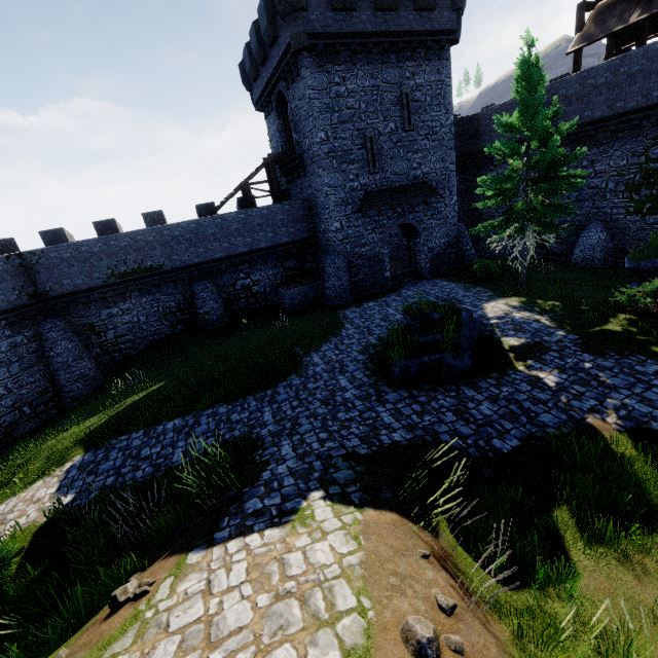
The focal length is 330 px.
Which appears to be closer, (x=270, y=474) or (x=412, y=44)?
(x=270, y=474)

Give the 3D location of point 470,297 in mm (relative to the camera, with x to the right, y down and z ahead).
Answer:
(7627, -1692, 17750)

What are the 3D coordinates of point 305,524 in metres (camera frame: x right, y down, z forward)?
(-0.33, 2.79, 4.68)

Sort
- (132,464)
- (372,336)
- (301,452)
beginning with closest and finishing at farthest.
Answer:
1. (301,452)
2. (132,464)
3. (372,336)

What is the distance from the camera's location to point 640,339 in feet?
35.8

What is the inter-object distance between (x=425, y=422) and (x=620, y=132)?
20.3m

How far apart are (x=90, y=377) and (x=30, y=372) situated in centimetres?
278

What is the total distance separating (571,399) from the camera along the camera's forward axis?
29.1 feet

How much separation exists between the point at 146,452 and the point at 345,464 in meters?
6.91

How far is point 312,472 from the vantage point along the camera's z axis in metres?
6.42

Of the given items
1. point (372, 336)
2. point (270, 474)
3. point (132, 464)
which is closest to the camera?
point (270, 474)

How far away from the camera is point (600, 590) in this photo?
476 centimetres

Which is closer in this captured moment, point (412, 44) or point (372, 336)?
point (372, 336)

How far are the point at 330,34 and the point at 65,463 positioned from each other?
2229 cm

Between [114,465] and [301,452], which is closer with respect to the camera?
[301,452]

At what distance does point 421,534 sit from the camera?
4.80m

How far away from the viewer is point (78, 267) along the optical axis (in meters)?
18.4

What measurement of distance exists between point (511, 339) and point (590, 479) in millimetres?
6898

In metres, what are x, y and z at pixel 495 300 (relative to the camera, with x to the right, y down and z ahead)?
(8.39, -1.43, 16.62)

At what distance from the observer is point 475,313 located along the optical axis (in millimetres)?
15703

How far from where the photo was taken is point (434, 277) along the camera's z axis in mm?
23703

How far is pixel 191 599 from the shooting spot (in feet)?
11.9

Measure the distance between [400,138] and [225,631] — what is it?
76.9 feet
